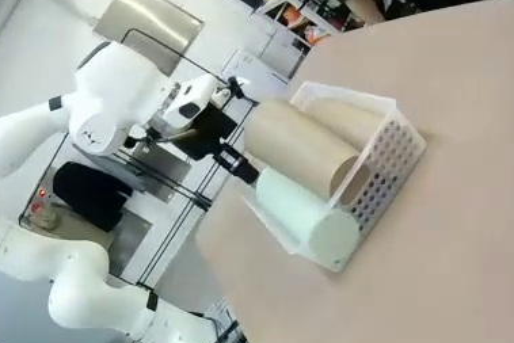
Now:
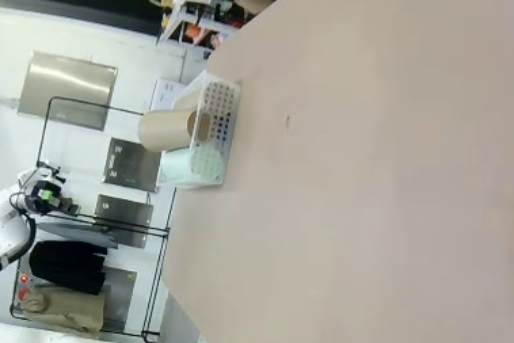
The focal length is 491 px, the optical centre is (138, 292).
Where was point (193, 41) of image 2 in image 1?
[287, 24]
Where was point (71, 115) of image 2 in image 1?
[144, 51]
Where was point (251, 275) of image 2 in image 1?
[306, 263]
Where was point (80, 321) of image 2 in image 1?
hidden
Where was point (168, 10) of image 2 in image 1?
out of view
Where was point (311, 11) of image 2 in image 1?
[451, 37]
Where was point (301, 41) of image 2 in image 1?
[432, 60]
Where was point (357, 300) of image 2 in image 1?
[424, 324]
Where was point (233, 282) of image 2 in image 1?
[282, 264]
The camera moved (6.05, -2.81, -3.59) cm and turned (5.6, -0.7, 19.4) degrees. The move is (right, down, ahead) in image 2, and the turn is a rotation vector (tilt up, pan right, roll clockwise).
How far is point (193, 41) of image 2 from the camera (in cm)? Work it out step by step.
Match in image 1: (287, 24)
Lens distortion: too large to triangulate
Depth by eye ≈ 316.8 cm
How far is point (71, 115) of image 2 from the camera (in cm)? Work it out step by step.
Match in image 1: (144, 51)
Lens distortion: too large to triangulate
Depth by eye ≈ 403.3 cm
